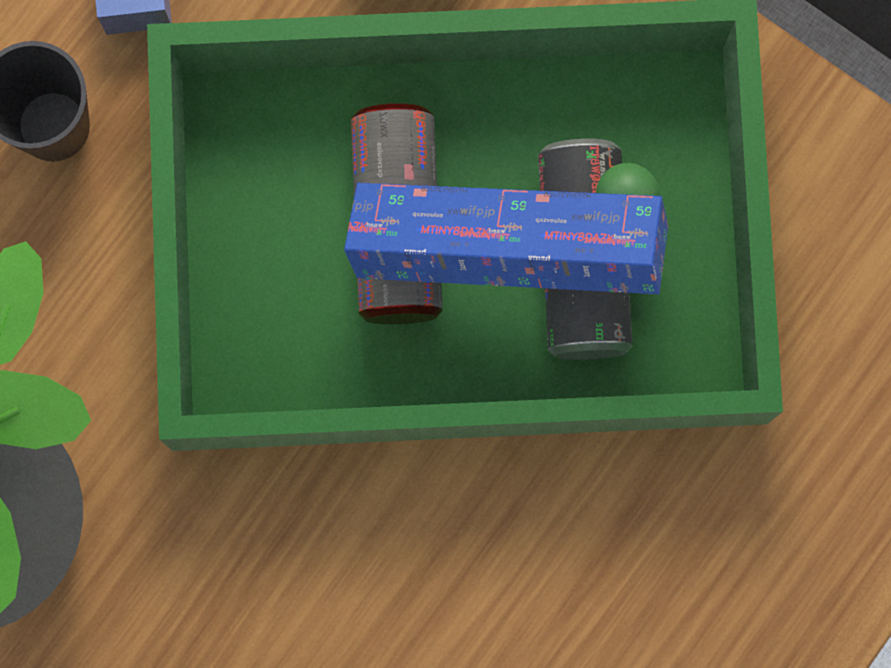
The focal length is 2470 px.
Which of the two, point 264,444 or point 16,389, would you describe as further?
point 264,444

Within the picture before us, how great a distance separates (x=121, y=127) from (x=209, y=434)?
23.1 centimetres

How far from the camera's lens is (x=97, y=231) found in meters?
1.596

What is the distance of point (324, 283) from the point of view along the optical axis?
158.8 cm

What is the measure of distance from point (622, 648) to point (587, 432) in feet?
0.454

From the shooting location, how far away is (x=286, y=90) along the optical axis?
160.6 cm

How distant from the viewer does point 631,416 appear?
59.21 inches

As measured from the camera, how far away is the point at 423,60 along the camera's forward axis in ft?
5.259

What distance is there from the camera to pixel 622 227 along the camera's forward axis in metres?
1.465

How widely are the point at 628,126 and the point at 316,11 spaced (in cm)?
21.8

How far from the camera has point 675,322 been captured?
158.5 cm

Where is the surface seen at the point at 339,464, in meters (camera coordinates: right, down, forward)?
(-0.067, 0.083, 1.575)

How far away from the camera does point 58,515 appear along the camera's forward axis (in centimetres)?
144.4

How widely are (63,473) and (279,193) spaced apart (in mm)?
256

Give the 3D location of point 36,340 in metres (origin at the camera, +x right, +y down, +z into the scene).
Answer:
(-0.262, 0.004, 1.586)

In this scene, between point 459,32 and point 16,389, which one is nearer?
point 16,389

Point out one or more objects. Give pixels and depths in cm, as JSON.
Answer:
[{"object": "cup", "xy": [43, 101], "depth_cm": 160.4}]
